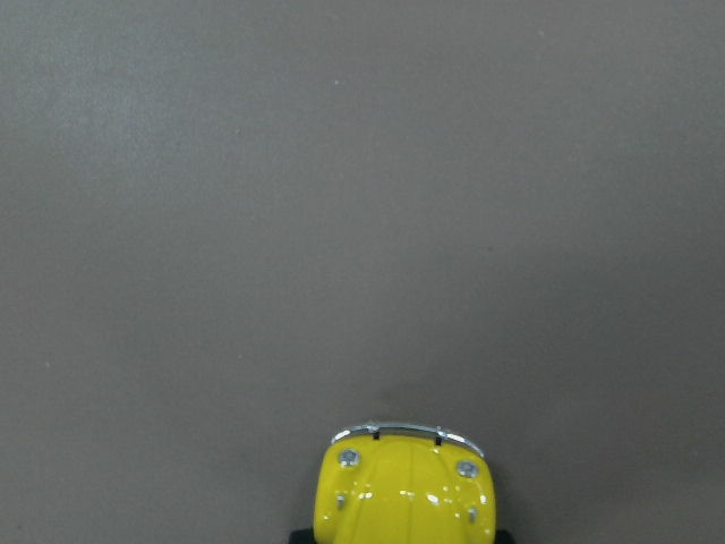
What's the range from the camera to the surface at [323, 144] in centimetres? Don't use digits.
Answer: Eighteen centimetres
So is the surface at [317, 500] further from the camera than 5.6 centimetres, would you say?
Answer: Yes
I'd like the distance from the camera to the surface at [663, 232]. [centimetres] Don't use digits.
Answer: Seventeen centimetres
